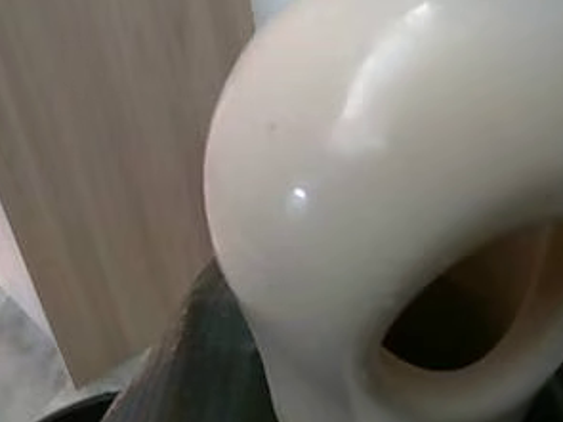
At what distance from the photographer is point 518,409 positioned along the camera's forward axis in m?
0.060

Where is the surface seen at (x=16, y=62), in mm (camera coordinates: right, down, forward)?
(-341, -191, 1010)

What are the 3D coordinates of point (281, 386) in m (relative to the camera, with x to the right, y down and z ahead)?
(0.000, 0.013, 0.059)

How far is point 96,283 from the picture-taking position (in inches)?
47.37

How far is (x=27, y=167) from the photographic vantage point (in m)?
1.066

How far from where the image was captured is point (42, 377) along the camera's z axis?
4.239 ft

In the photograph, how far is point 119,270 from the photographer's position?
1.224 metres

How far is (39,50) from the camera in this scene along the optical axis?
1023 mm

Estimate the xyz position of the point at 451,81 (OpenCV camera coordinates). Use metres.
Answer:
(0.012, -0.009, 0.055)

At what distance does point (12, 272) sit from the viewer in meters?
1.222

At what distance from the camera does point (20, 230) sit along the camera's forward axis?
1.093 m

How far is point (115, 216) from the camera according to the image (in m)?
1.184
